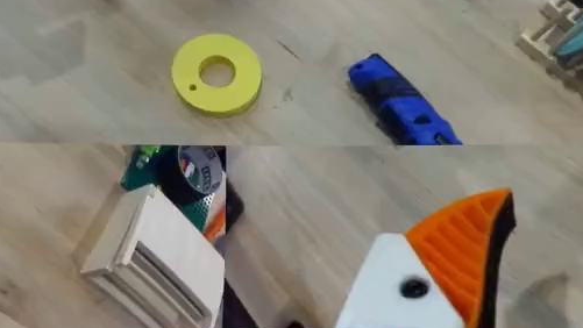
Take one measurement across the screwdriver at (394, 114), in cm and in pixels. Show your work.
Physical span ≈ 5.4 cm
Endpoints: (381, 128), (419, 92)
Apparent span = sqrt((419 - 381)^2 + (128 - 92)^2) = 52 px
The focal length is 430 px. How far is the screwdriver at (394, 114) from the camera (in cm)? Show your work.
Depth = focal length * physical span / apparent span = 430 * 5.4 / 52 = 44.7 cm
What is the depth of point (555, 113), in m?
0.520
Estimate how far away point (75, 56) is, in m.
0.425
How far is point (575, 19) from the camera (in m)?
0.543
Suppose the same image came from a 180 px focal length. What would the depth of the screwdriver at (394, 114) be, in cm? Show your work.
Depth = focal length * physical span / apparent span = 180 * 5.4 / 52 = 18.7 cm
